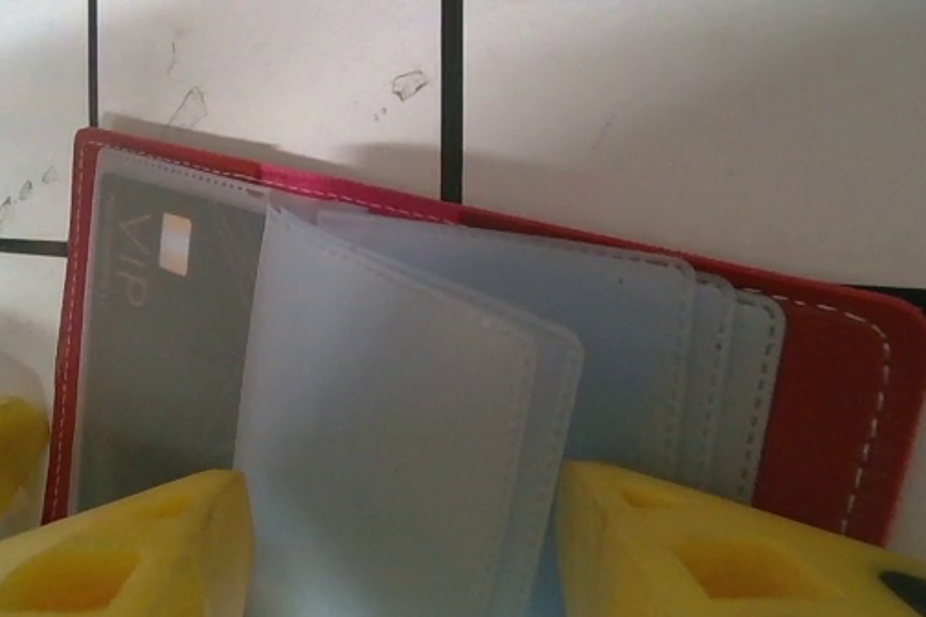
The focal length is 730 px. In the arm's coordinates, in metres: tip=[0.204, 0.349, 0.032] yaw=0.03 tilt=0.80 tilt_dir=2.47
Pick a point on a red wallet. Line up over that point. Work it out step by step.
Red wallet: at (857, 349)
Where the gripper would land: (431, 493)
Offset right in the image: about 0.048 m
Offset up in the image: about 0.021 m
Image right, in the arm's axes = (cos(yaw), sin(yaw)) = (cos(0.03), sin(0.03)) = (1.000, 0.030)
Image up, in the arm's axes = (-sin(yaw), cos(yaw)) = (-0.030, 1.000)
Move = offset right * image right + offset up * image up = 0.048 * (1.000, 0.030) + 0.021 * (-0.030, 1.000) = (0.047, 0.022) m
Target = tip + move = (0.204, 0.349) + (0.047, 0.022) = (0.251, 0.371) m
Length of the move = sqrt(0.047^2 + 0.022^2) = 0.052 m
Lined up before moving (within 0.02 m)? 0.052 >= 0.02, so no
